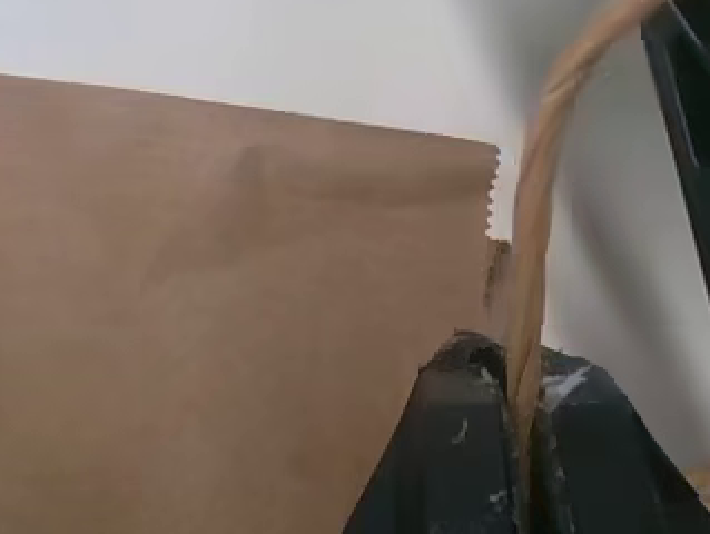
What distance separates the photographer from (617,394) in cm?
7.3

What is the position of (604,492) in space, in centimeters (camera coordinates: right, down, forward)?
(1.9, 1.7, 6.4)

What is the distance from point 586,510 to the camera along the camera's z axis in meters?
0.06

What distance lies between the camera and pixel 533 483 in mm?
69

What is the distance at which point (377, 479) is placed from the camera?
0.227 feet

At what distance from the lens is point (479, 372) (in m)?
0.08

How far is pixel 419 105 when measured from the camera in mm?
225

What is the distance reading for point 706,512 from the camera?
0.06m

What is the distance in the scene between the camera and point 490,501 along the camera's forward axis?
0.06 meters

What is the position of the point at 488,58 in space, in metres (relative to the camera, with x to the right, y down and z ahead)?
(0.036, -0.055, 0.232)

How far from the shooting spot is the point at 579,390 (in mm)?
74

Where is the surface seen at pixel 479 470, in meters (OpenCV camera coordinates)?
(0.010, 0.016, 0.067)
